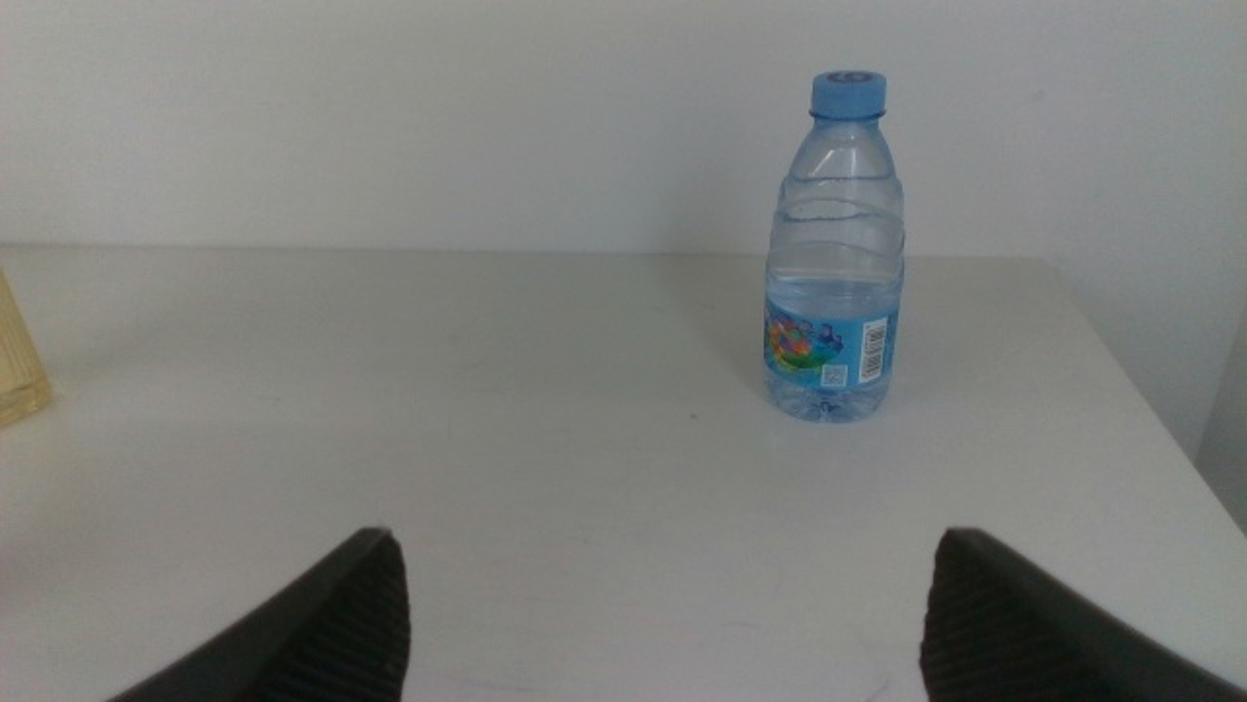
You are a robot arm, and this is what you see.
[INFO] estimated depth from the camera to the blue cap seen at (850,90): 15in.
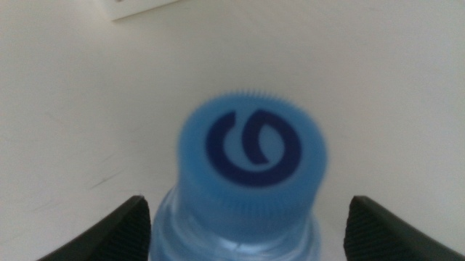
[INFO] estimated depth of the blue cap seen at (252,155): 11in.
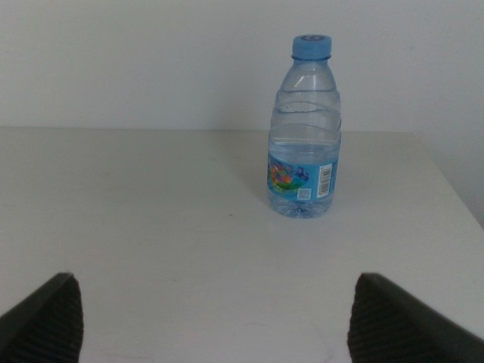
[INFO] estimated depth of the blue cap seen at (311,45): 15in.
